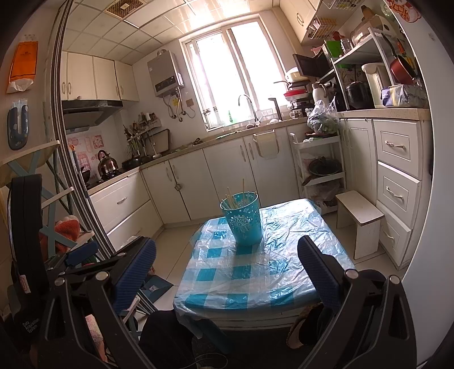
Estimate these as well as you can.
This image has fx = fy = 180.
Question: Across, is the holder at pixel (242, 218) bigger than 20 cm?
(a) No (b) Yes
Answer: a

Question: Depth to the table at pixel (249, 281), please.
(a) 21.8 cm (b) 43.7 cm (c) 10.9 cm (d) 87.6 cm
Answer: b

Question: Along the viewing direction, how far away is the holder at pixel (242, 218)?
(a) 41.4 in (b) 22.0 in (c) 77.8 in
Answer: b

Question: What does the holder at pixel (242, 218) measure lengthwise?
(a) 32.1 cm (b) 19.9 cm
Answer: b

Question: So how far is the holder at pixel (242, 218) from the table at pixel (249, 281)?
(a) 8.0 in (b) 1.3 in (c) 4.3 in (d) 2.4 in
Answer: a

